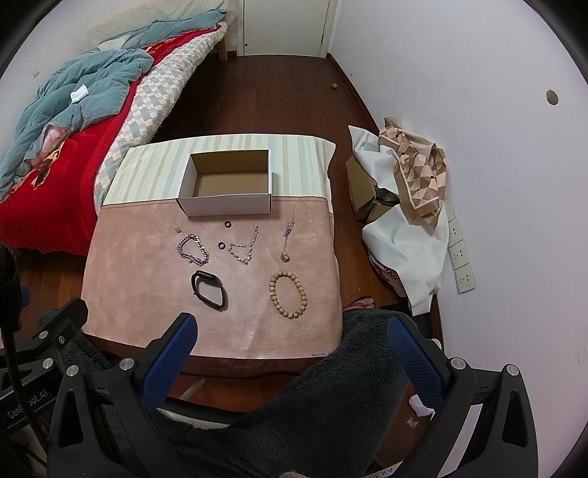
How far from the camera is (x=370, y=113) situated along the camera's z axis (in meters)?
1.251

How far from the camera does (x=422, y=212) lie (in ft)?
2.339

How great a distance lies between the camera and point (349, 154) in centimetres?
116.8

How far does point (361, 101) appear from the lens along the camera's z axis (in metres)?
1.315

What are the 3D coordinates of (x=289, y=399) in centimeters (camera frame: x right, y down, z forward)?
(-0.4, 21.9, 28.2)

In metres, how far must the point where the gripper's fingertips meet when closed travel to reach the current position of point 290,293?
0.278

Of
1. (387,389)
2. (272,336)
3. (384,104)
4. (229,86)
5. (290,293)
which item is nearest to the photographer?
(387,389)

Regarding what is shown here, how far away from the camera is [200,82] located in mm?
1401

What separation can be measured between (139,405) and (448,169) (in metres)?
0.976

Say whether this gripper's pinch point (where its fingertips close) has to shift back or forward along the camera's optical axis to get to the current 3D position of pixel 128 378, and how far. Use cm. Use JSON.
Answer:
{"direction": "back", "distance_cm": 7.6}

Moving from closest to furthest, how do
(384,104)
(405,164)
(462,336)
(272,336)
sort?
(272,336), (462,336), (405,164), (384,104)

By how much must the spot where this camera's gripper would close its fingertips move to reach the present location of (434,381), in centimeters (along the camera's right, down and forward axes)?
(5.1, 1.1, -6.9)

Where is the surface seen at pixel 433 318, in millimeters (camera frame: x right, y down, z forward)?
(598, 294, 802)

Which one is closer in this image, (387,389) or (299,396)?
(387,389)

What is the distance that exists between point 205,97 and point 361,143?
120.7 centimetres

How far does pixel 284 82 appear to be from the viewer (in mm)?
1448

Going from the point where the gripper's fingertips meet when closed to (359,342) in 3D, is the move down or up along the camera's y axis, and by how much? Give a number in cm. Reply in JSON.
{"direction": "down", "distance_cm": 10.4}

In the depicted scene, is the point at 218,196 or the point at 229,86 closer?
the point at 218,196

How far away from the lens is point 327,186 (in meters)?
0.562

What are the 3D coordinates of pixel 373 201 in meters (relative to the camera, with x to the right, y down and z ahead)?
(0.312, -0.188, 0.826)

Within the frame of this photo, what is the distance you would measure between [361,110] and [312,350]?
1.588 meters

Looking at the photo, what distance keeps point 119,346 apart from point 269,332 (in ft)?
1.048

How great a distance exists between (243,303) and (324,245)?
19.3 cm

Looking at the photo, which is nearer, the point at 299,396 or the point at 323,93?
the point at 299,396

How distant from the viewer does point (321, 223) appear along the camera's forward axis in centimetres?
46.4

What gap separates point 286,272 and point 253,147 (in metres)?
0.335

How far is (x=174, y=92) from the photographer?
2.181 feet
